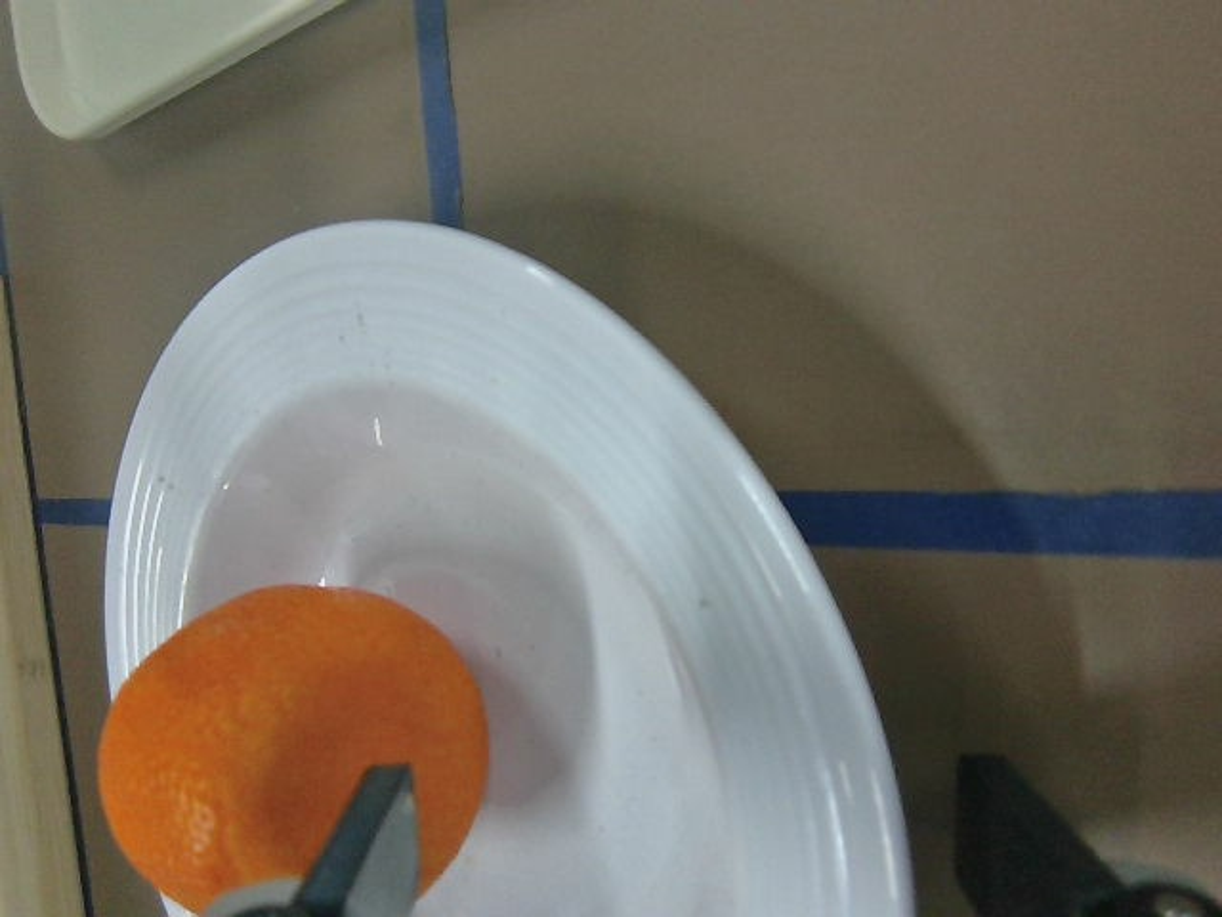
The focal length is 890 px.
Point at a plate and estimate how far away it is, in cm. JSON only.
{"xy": [396, 411], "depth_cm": 18.3}
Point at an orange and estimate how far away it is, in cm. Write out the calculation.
Location: (243, 734)
Endpoints: (99, 762), (485, 726)
Span in the image = sqrt((485 - 99)^2 + (762 - 726)^2) = 388 px
Physical span ≈ 7.4 cm
Distance from the camera = focal length * physical span / span in the image = 890 * 7.4 / 388 = 17.0 cm
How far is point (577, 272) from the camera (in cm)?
18.1
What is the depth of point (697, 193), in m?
0.163
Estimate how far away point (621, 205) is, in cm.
17.3
